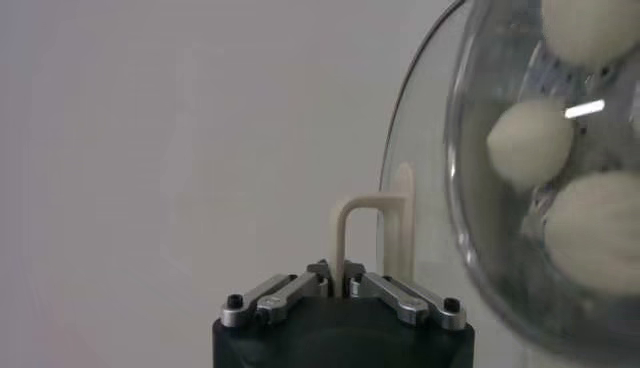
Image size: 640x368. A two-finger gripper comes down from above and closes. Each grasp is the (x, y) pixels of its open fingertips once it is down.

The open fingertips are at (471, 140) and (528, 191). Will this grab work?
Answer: No

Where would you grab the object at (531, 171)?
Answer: [[527, 200], [546, 92]]

